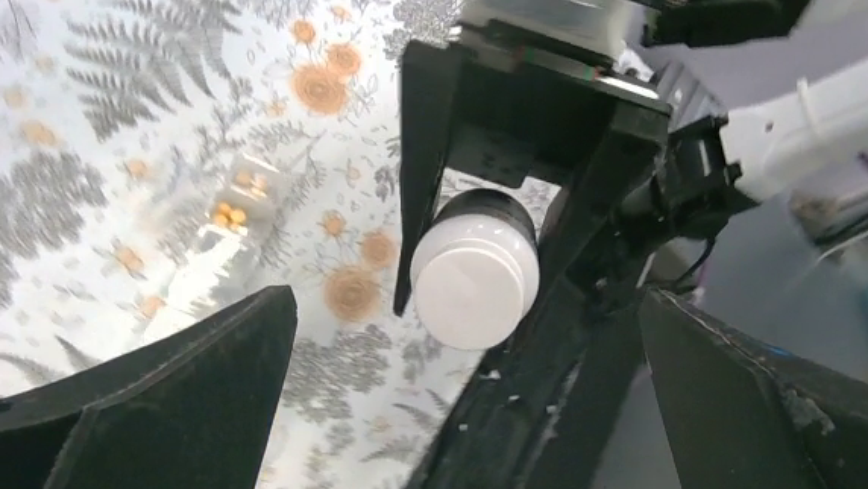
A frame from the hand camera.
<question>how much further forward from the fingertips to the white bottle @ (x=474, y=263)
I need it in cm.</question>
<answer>4.1 centimeters</answer>
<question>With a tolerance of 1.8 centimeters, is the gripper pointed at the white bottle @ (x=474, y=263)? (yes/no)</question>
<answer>No</answer>
